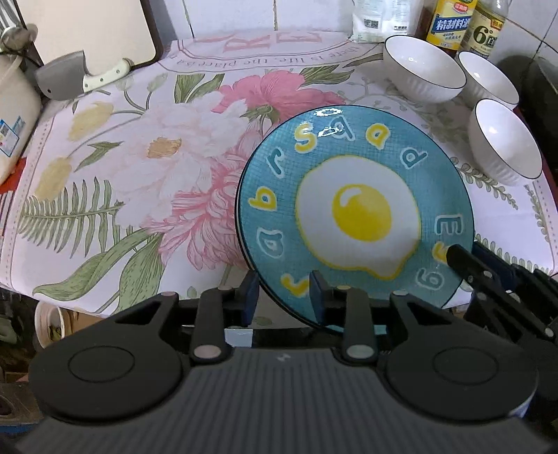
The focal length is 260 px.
Work out how far pixel <215, 22> is from the camera's viewpoint. Answer in inches.
Around 13.9 in

What's the distance from my viewpoint to the floral tablecloth located at <140, 168>? Answer in inches.
Around 10.8 in

what's the real distance the floral tablecloth located at <140, 168> to pixel <215, 22>
Answer in inches.
Around 11.7 in

Tell me how far into the scene pixel <114, 44> sits, measured from the camera. Answer in inches.
Around 11.9 in

Is the gap between the camera and pixel <230, 106> smaller than 20 in?
Yes

So how far away from us is pixel <294, 167> in this picture? Answer in inches.
Around 8.8 in

